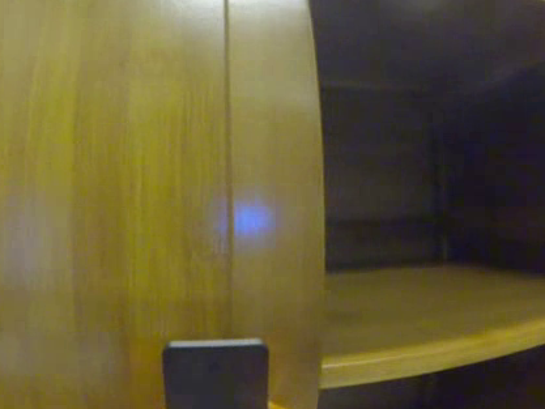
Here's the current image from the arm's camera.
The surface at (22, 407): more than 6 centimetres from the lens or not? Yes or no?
Yes.
